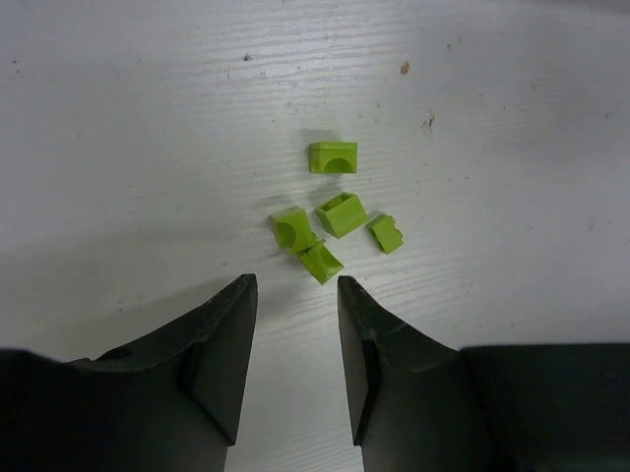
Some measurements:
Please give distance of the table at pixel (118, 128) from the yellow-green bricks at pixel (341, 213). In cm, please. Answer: Just about 9.2 cm.
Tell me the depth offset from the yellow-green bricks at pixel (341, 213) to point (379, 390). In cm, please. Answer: Close to -9.4 cm.
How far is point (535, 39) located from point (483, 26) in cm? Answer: About 3.1 cm, straight-line.
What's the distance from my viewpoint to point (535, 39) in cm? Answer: Maybe 18.7 cm.
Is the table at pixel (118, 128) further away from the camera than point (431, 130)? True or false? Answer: false
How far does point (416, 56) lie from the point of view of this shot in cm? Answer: Estimated at 17.2 cm.
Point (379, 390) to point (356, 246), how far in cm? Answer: They're about 11.8 cm apart.
